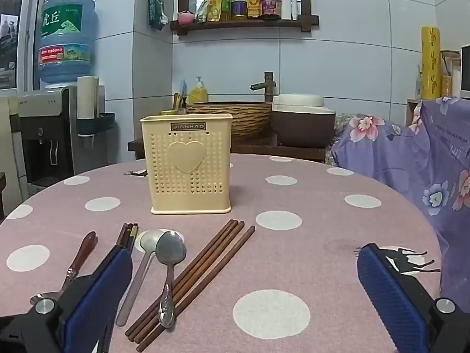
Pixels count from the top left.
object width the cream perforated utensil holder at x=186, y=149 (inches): 5.1
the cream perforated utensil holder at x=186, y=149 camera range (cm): 41.8
